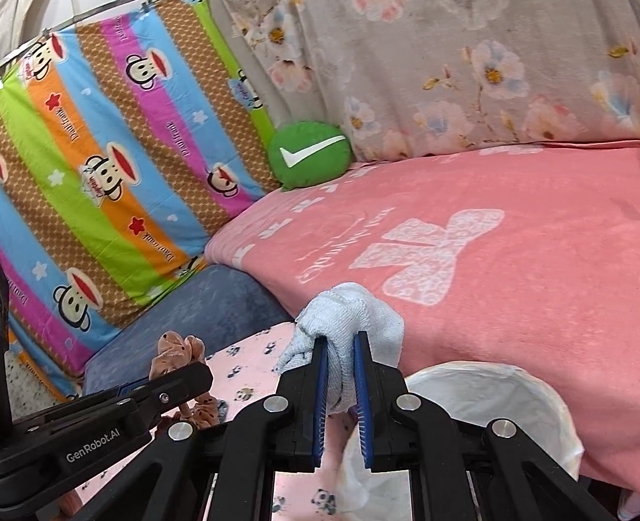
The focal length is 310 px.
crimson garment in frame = no
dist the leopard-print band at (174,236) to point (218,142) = no leopard-print band in view
